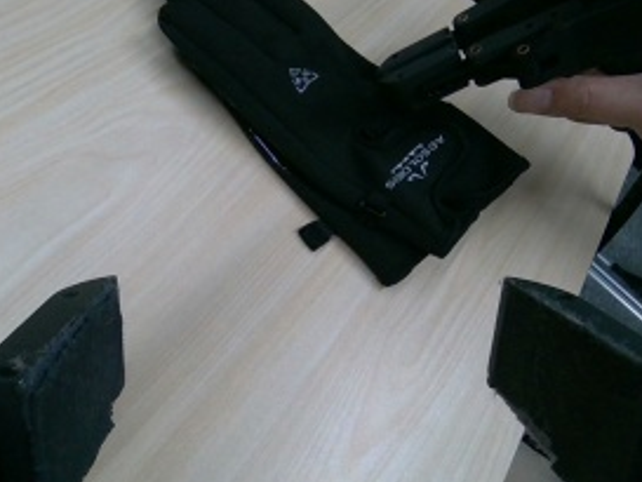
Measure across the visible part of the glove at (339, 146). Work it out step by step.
True size ≈ 20.0 cm
Endpoints: (160, 21), (463, 233)
Size in the image = √((463 − 160)² + (233 − 21)²) = 370 px
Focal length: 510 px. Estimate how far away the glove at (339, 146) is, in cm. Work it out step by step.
Depth = focal length × true size / size in the image = 510 × 20.0 / 370 = 27.6 cm
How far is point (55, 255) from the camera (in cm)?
21.7
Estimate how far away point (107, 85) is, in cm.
26.0
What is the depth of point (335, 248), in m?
0.264
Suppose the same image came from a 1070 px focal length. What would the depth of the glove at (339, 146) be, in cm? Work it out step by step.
Depth = focal length × true size / size in the image = 1070 × 20.0 / 370 = 57.8 cm
